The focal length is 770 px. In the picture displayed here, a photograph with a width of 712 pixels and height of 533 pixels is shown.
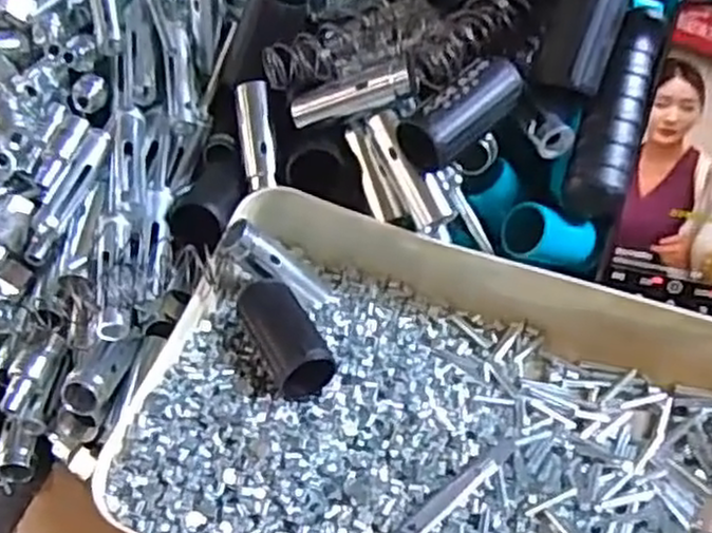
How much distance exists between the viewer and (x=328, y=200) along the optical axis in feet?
1.487

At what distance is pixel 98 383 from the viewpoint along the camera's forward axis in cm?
38.6

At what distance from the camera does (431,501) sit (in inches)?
14.40

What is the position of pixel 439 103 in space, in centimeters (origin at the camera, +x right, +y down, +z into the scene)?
(3.9, -8.0, 41.0)

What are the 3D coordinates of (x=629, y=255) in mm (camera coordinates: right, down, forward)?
(144, -3, 450)

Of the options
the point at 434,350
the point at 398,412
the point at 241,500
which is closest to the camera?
the point at 241,500

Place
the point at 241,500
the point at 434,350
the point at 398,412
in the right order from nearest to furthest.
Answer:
the point at 241,500 < the point at 398,412 < the point at 434,350

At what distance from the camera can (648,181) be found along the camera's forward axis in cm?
44.9

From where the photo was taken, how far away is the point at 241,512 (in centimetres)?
35.4

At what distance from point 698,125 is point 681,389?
142 millimetres

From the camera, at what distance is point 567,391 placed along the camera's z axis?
453mm

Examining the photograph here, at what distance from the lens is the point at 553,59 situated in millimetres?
422

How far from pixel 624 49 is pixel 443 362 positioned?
186 mm

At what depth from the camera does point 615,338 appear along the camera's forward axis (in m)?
0.464

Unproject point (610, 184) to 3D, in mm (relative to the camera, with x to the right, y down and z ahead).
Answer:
(128, -41, 434)

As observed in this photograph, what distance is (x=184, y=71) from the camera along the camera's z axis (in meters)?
0.486

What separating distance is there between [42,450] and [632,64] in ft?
1.250

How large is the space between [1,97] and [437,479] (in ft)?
1.154

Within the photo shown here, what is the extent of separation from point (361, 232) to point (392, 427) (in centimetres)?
11.9

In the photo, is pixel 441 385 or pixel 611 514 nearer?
pixel 611 514

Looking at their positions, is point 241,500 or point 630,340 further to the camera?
point 630,340

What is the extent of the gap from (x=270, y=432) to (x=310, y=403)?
32 millimetres
